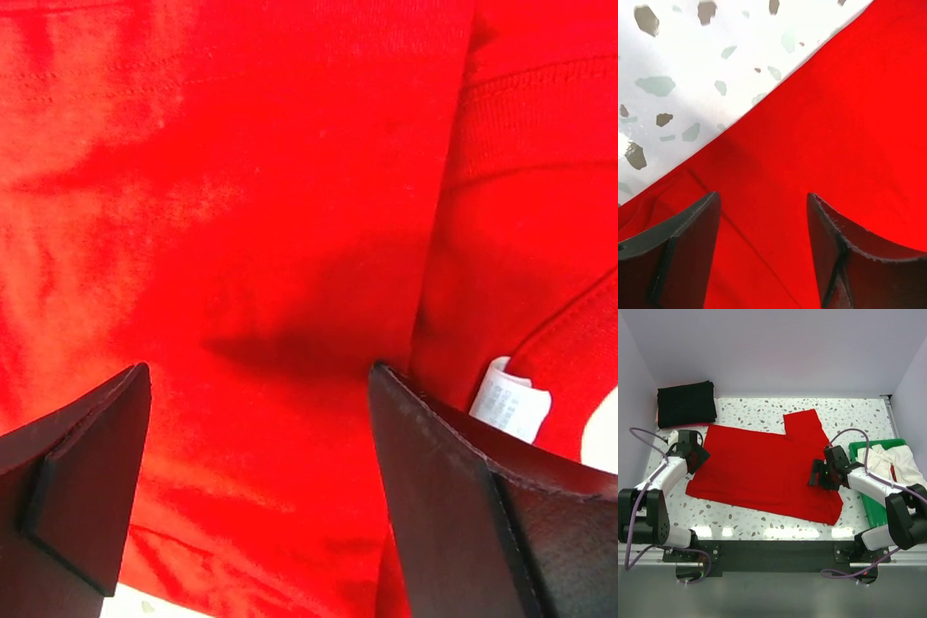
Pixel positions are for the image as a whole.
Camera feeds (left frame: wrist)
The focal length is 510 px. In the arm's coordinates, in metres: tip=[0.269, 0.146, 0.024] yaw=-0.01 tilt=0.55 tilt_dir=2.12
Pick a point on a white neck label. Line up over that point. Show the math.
White neck label: pixel (510, 399)
Spot straight below the gripper: (270, 359)
Gap right in the image ≈ 0.069 m
Gap up in the image ≈ 0.003 m
Image right, in the arm's axes = (cos(yaw), sin(yaw)) = (cos(-0.01), sin(-0.01)) = (1.000, -0.010)
Image up, in the arm's axes = (-sin(yaw), cos(yaw)) = (0.010, 1.000)
Move = gap right × image right + gap up × image up = 0.069 × (1.000, -0.010) + 0.003 × (0.010, 1.000) = (0.069, 0.002) m
Goal = tip + move = (0.269, 0.146) + (0.069, 0.002) = (0.338, 0.148) m
Distance to move = √(0.069² + 0.002²) = 0.069 m
Lined up to begin with (within 0.02 m)? 0.069 ≥ 0.02, so no
